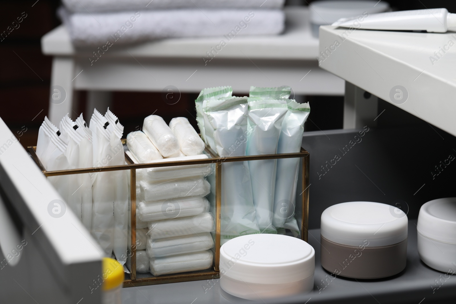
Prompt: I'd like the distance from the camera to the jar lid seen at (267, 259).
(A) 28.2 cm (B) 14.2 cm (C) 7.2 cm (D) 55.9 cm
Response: (D) 55.9 cm

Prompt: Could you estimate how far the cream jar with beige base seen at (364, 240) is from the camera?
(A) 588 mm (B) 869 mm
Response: (A) 588 mm

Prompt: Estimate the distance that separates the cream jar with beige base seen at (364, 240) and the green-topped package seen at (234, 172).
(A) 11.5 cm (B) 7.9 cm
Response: (A) 11.5 cm

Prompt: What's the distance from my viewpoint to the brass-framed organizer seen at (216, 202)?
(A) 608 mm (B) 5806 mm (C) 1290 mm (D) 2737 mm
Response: (A) 608 mm

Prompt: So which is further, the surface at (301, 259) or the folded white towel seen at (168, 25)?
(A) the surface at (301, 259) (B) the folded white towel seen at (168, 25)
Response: (B) the folded white towel seen at (168, 25)

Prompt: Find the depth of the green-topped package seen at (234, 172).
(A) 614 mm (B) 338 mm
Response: (A) 614 mm

